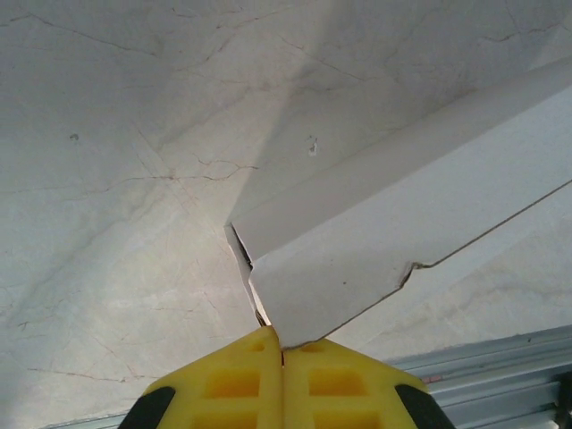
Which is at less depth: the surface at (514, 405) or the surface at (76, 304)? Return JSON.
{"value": "surface at (76, 304)"}

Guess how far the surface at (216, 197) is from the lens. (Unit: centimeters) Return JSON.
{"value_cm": 21.4}

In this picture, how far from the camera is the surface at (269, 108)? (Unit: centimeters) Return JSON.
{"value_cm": 21.2}

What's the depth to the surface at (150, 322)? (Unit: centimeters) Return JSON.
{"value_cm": 21.9}

